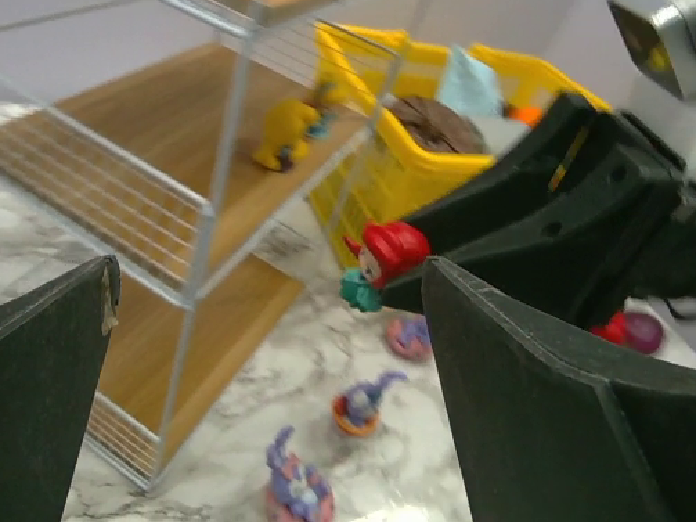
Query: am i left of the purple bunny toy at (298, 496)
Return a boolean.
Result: True
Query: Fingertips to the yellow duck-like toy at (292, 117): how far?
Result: Something like 25.7 centimeters.
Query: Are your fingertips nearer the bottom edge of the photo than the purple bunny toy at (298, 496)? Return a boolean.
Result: False.
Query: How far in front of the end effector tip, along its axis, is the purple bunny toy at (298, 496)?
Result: 1.6 centimeters from the fingertips.
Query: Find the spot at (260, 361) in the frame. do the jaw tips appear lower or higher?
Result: In the frame, the jaw tips appear higher than the spot at (260, 361).
